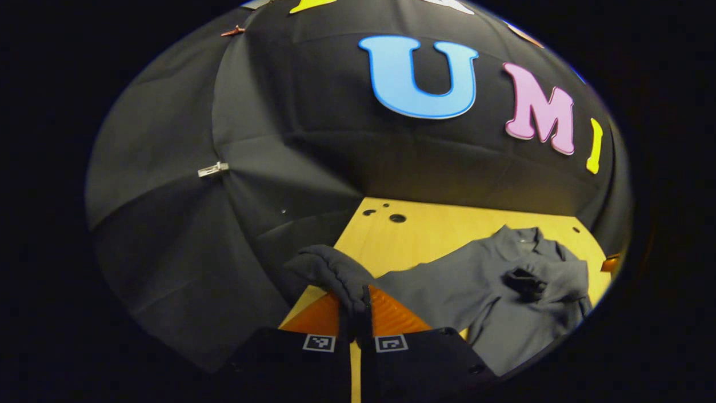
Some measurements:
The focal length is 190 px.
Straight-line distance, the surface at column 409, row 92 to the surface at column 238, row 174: 56.9 cm.
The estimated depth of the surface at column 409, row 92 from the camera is 39.0 cm.
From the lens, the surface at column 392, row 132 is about 48.0 cm away.
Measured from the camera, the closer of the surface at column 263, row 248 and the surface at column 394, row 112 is the surface at column 394, row 112.
